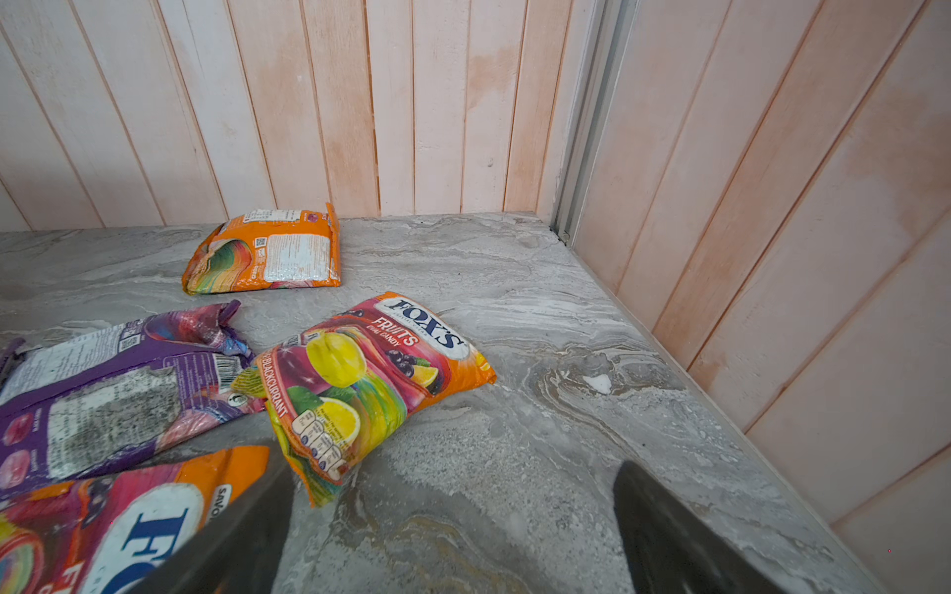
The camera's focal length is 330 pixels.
Claim one: the purple packet at [104, 399] sits left of the orange packet at [272, 248]. Claim two: the purple packet at [104, 399] sits right of the orange packet at [272, 248]. Which claim is true, the first claim or the second claim?
1) the second claim
2) the first claim
2
If the photo is flipped horizontally, on which side of the purple packet at [104, 399] would the orange packet at [272, 248] appear: right or left?
1) right
2) left
2
